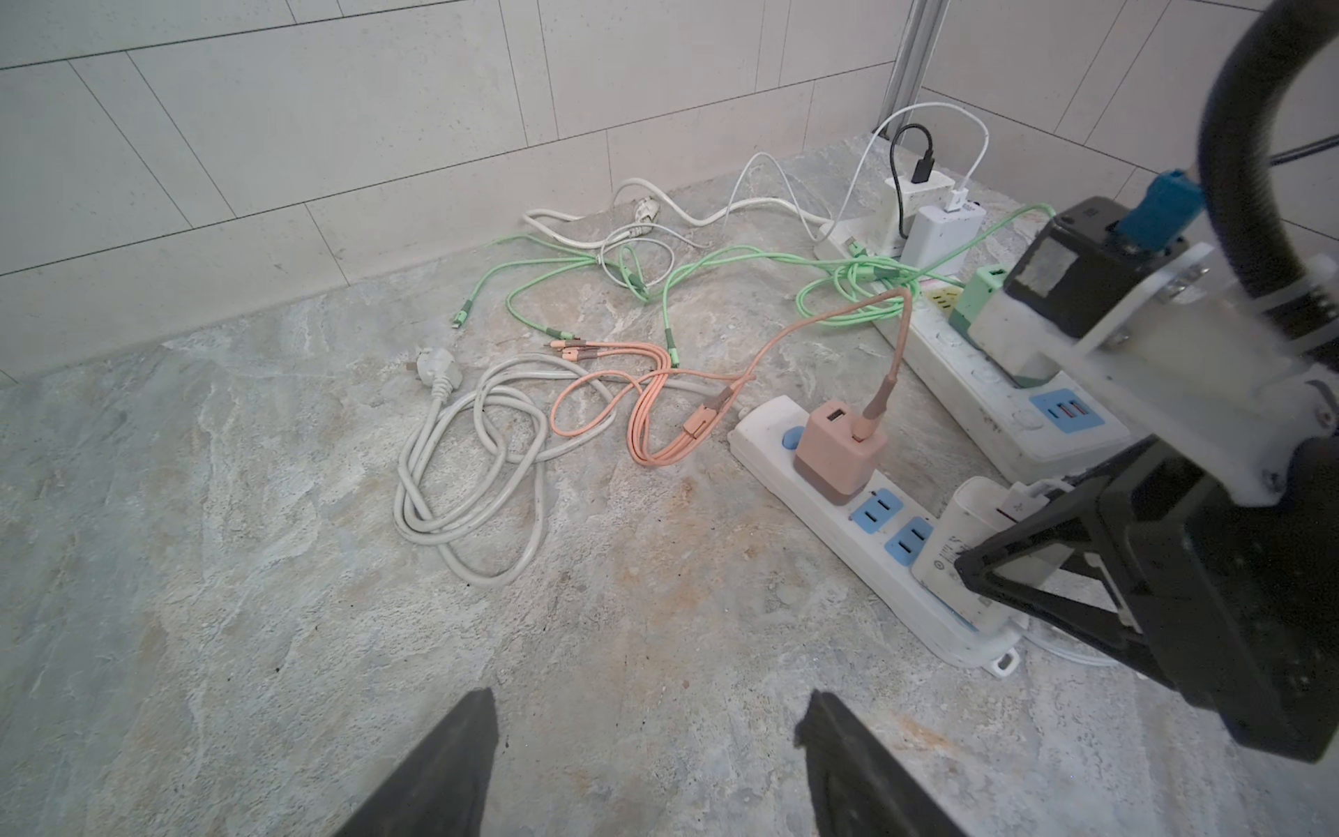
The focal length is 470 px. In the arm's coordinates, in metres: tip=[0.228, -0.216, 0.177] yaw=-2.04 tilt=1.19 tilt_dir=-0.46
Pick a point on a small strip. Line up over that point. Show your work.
Small strip: at (759, 433)
Where the gripper would land: (659, 801)
Gap right in the picture: about 0.073 m
Gap up in the picture: about 0.193 m
Picture right, in the arm's axes = (cos(yaw), sin(yaw)) = (cos(-2.04), sin(-2.04)) = (-0.452, -0.892)
Picture up, in the arm's axes = (-sin(yaw), cos(yaw)) = (0.892, -0.452)
Move = gap right * picture right + gap up * picture up = 0.073 * (-0.452, -0.892) + 0.193 * (0.892, -0.452) = (0.139, -0.152) m
New position = tip + move = (0.228, -0.216) + (0.139, -0.152) = (0.367, -0.368) m
Distance to move = sqrt(0.139^2 + (-0.152)^2) = 0.206 m
Lined up before moving (within 0.02 m)? 0.206 >= 0.02, so no
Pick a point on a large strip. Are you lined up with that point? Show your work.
Large strip: at (963, 393)
Where the gripper would land: (659, 801)
Gap right in the picture: about 0.226 m
Gap up in the picture: about 0.224 m
Picture right, in the arm's axes = (cos(yaw), sin(yaw)) = (cos(-2.04), sin(-2.04)) = (-0.452, -0.892)
Picture up, in the arm's axes = (-sin(yaw), cos(yaw)) = (0.892, -0.452)
Move = gap right * picture right + gap up * picture up = 0.226 * (-0.452, -0.892) + 0.224 * (0.892, -0.452) = (0.098, -0.303) m
New position = tip + move = (0.228, -0.216) + (0.098, -0.303) = (0.326, -0.519) m
Distance to move = sqrt(0.098^2 + (-0.303)^2) = 0.318 m
Lined up (within 0.02 m)? 0.318 >= 0.02, so no
